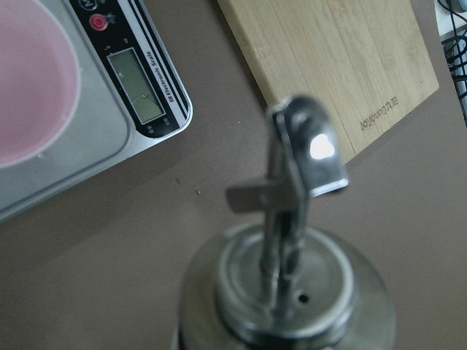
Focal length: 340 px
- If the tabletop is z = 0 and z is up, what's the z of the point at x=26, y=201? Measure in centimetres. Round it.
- 4 centimeters
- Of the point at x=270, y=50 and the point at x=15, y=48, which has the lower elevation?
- the point at x=270, y=50
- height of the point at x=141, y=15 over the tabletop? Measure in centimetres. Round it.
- 2 centimeters
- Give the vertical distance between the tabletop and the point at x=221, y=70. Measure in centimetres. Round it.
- 0 centimeters
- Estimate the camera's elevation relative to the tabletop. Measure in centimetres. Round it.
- 28 centimeters
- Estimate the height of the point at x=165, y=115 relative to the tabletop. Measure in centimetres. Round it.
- 2 centimeters
